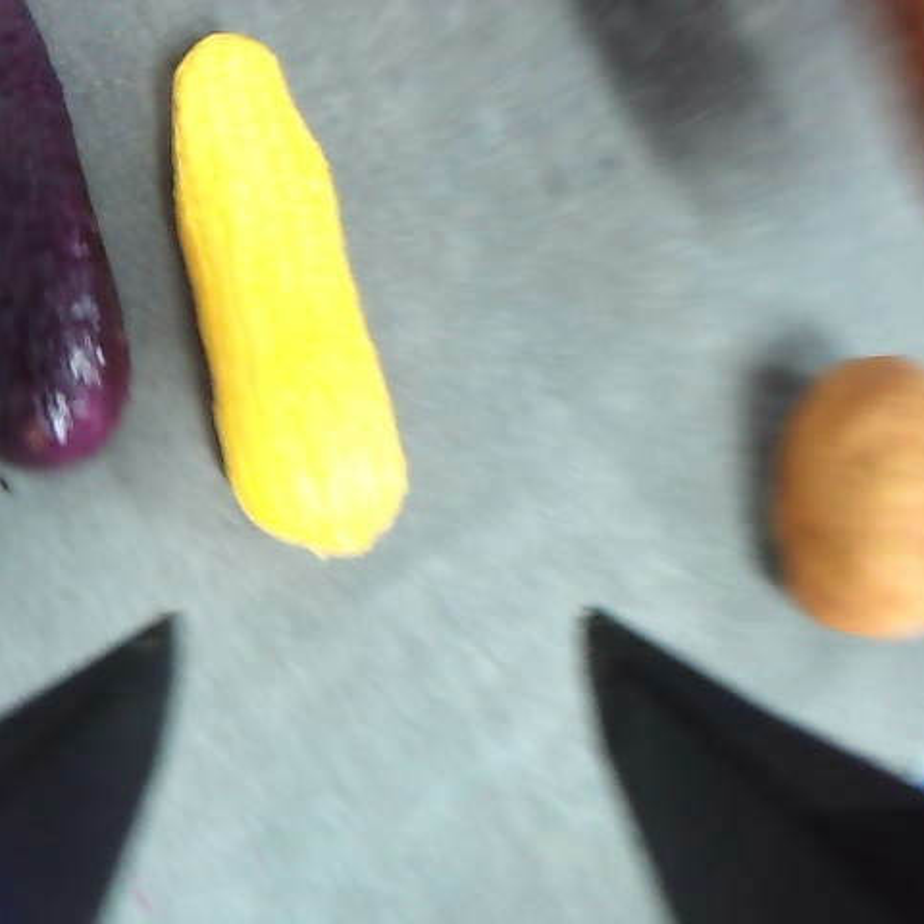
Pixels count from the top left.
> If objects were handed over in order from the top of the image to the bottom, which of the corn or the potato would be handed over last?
the potato
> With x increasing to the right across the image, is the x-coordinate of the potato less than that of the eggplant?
no
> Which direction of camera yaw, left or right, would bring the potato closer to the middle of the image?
right
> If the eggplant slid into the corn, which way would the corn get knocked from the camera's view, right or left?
right
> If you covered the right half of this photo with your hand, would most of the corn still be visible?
yes
